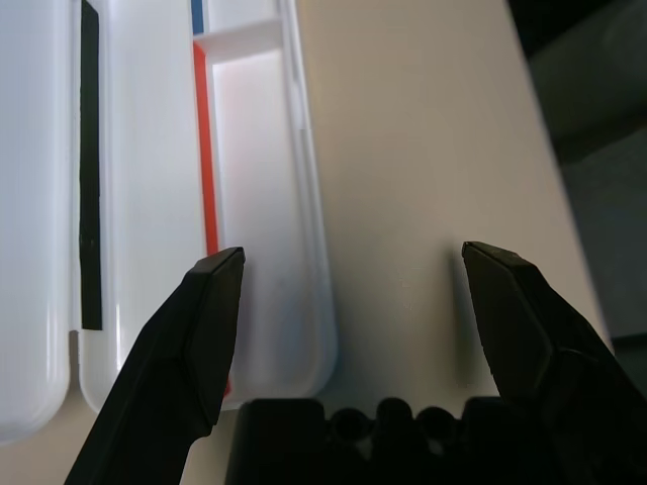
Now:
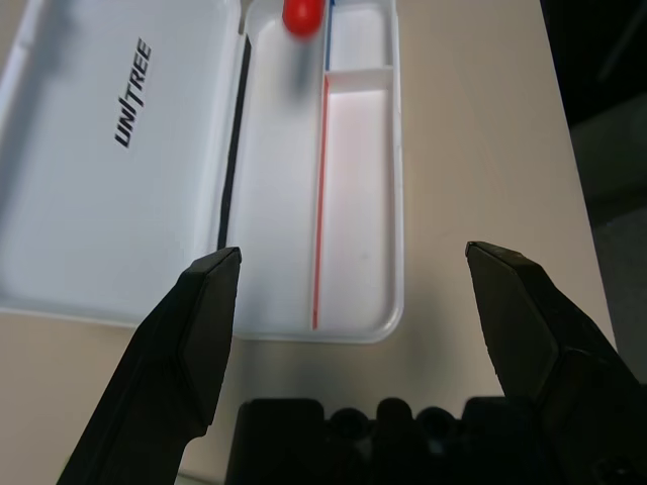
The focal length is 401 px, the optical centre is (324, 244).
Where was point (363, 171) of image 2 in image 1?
[264, 167]
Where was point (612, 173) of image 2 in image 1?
[581, 102]
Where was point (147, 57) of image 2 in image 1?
out of view
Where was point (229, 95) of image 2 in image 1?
[73, 88]
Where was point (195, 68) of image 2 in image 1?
[6, 57]
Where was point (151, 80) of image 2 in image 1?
out of view
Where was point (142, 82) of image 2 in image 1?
out of view
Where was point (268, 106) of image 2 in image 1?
[130, 95]
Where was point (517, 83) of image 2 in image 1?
[452, 13]
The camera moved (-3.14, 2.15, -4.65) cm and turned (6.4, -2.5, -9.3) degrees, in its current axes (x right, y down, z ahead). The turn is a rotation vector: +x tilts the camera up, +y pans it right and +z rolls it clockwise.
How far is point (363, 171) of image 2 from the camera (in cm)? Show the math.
Match in image 1: (264, 167)
Lens distortion: small
Without the rotation = (264, 167) rotated by (-6.4, 2.5, 9.3) degrees = (292, 206)
Shift in x = 292 - 363 = -71 px
Pixels from centre = 292 - 324 = -32 px
Depth = (focal length * move right - pixels from centre * move ahead) / shift = (401 * (-3.14) - (-32) * (-4.65)) / (-71) = (-1259.14 - 148.8) / (-71) = -1407.94 / (-71) = 19.8 cm
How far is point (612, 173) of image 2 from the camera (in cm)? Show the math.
Match in image 1: (581, 102)
Lens distortion: small
Without the rotation = (581, 102) rotated by (-6.4, 2.5, 9.3) degrees = (615, 191)
Shift in y = 191 - 173 = 18 px
Pixels from centre = 191 - 244 = -53 px
Depth = (focal length * move down - pixels from centre * move ahead) / shift = (401 * 2.15 - (-53) * (-4.65)) / 18 = (862.15 - 246.45) / 18 = 615.7 / 18 = 34.2 cm
